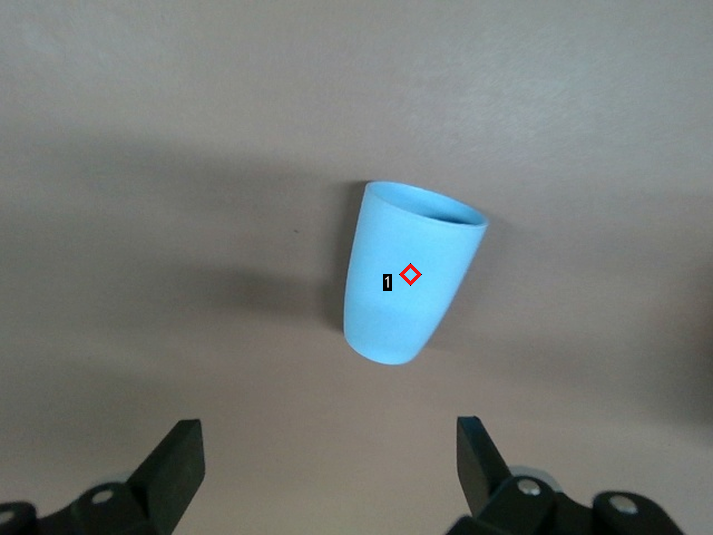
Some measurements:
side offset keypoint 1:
Right 4.0 cm.
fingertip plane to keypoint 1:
8.4 cm.
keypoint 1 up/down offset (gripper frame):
Up 4.7 cm.
